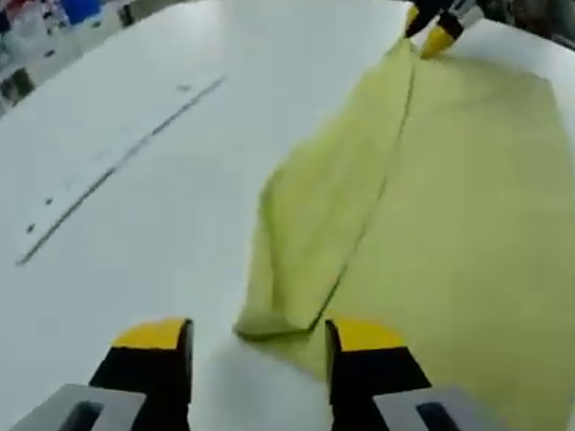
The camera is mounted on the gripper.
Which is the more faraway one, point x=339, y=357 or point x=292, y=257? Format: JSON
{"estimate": "point x=292, y=257"}
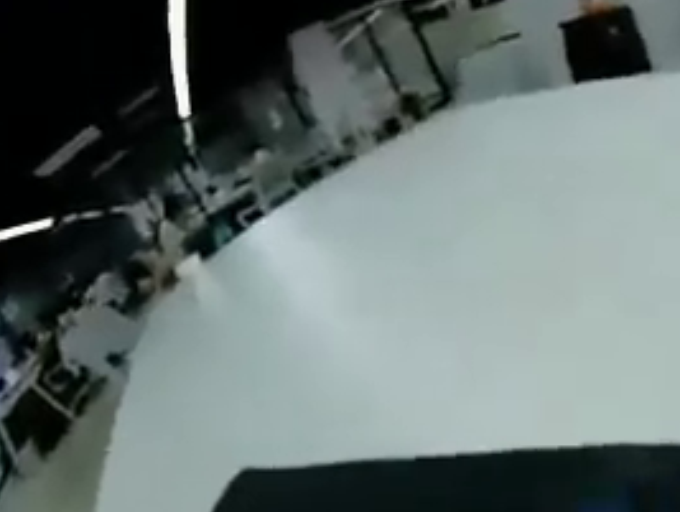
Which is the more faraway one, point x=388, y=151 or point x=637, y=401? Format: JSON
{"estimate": "point x=388, y=151"}
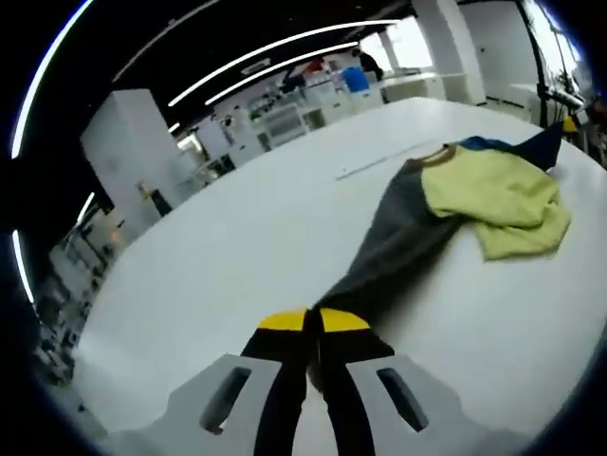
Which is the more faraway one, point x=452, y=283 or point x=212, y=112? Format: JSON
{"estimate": "point x=212, y=112"}
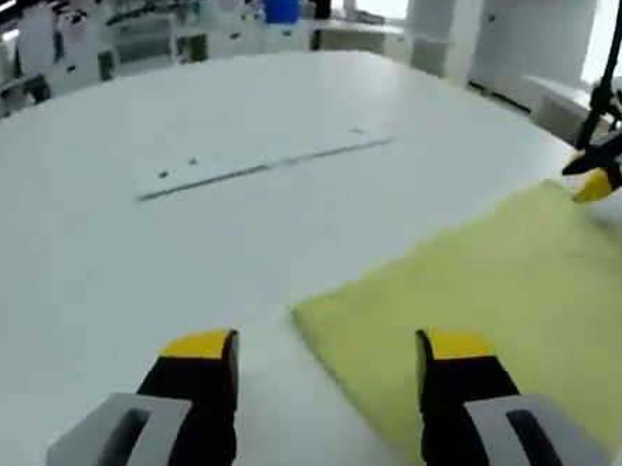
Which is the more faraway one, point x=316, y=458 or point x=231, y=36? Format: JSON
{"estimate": "point x=231, y=36"}
